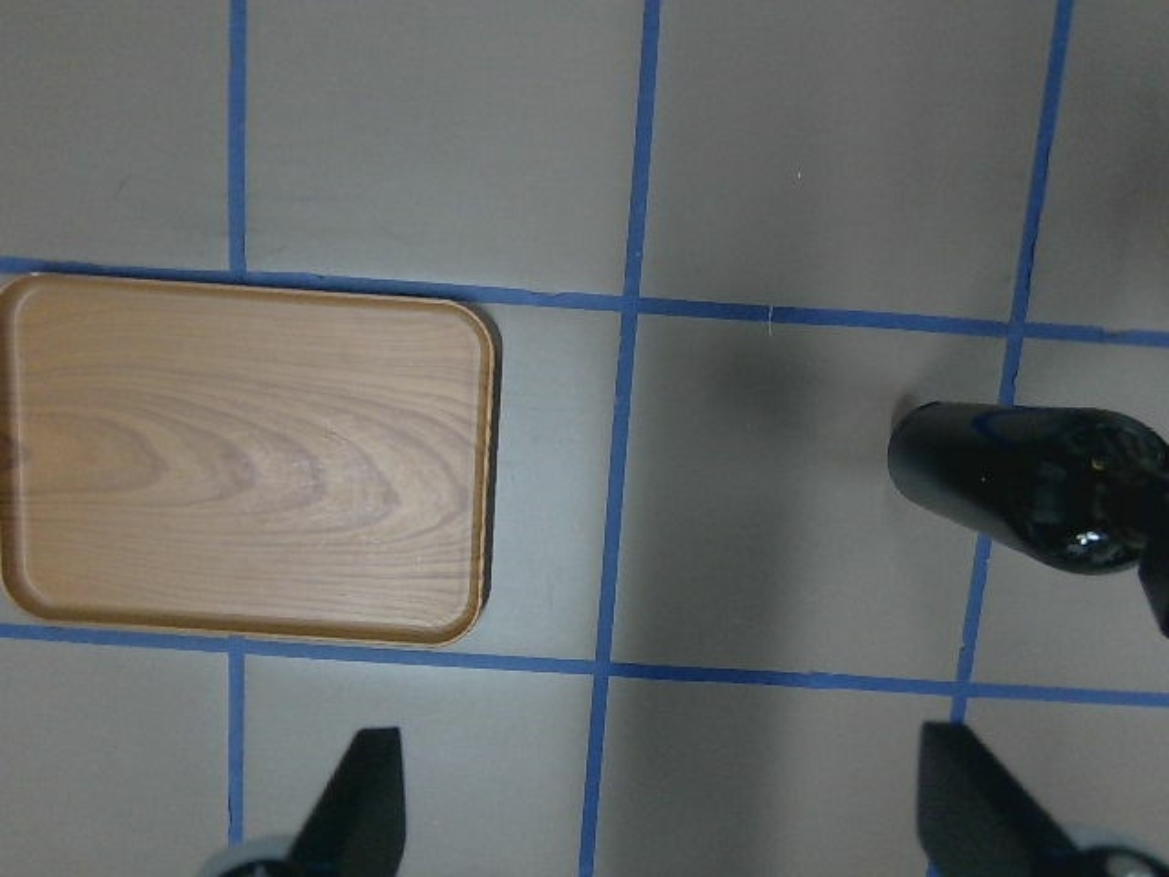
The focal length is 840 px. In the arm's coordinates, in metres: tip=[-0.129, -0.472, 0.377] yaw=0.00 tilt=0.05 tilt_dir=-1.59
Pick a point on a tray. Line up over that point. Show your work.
Tray: pixel (238, 457)
Where the gripper would land: (609, 441)
Offset right in the image ≈ -0.235 m
Offset up in the image ≈ -0.008 m
Image right, in the arm's axes = (cos(yaw), sin(yaw)) = (cos(0.00), sin(0.00)) = (1.000, 0.000)
Image up, in the arm's axes = (-sin(yaw), cos(yaw)) = (0.000, 1.000)
Move = offset right · image right + offset up · image up = -0.235 · (1.000, 0.000) + (-0.008) · (0.000, 1.000) = (-0.235, -0.008) m
New position = tip + move = (-0.129, -0.472) + (-0.235, -0.008) = (-0.364, -0.480) m
Length of the move = √((-0.235)² + (-0.008)²) = 0.235 m
Already lined up (within 0.02 m)? 0.235 ≥ 0.02, so no
